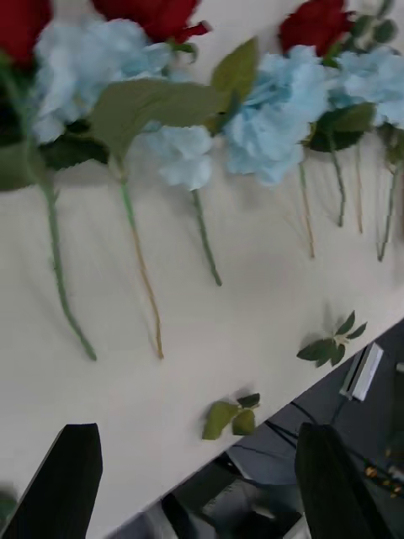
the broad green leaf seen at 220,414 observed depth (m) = 0.432
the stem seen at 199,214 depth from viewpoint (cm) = 36.4
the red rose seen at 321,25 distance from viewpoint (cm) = 36.5
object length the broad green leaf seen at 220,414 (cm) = 5.7
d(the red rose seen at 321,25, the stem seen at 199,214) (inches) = 9.9
